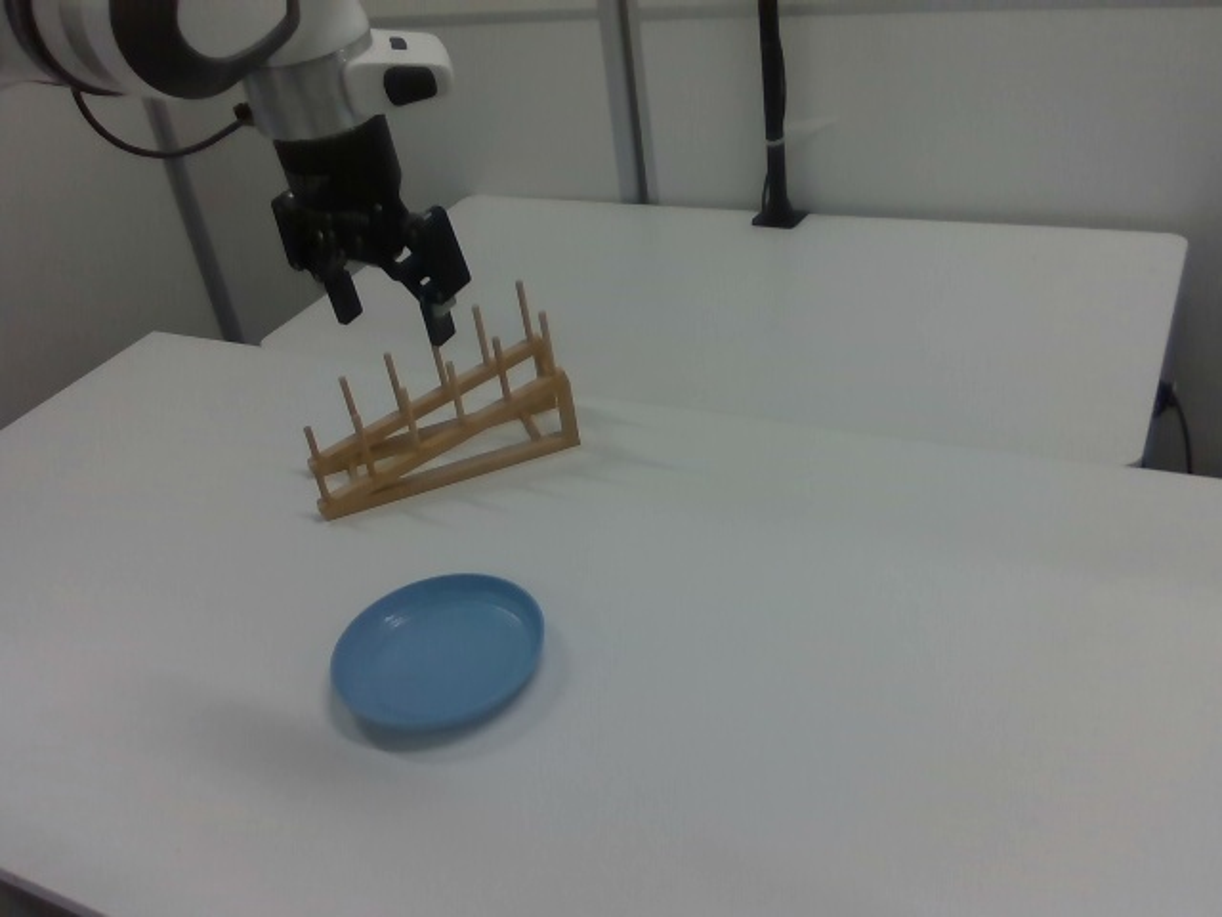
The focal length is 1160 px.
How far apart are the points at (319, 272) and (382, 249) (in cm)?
8.0
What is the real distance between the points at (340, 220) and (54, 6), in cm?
22.7
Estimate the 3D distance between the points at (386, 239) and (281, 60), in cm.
13.9
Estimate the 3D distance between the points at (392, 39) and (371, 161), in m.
0.078
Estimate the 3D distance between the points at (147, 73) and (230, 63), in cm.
4.3
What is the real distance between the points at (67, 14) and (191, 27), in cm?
6.8
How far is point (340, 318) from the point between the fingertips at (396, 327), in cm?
4.6
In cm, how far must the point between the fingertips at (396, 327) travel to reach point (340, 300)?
4.8
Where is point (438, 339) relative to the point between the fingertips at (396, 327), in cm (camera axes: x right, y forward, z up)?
3.6, -3.4, -1.2
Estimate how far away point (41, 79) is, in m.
0.675
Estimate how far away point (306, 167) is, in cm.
74.5
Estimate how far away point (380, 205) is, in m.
0.771
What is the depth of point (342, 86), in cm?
71.2
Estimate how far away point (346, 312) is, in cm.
87.8
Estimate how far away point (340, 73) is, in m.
0.708
